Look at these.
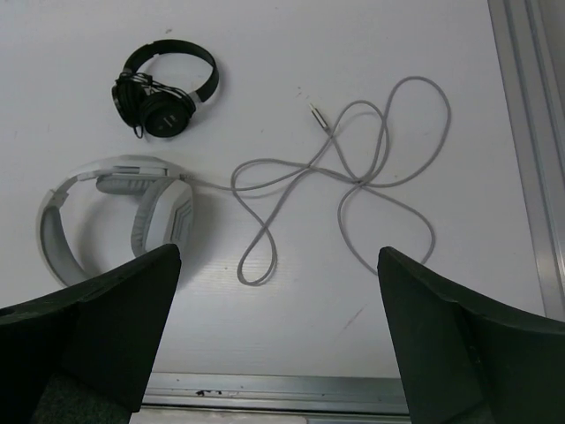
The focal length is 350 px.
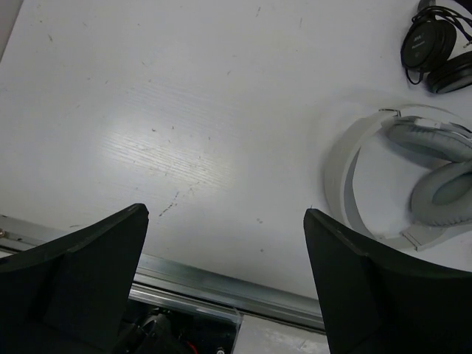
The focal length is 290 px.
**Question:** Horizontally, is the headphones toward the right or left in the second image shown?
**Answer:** right

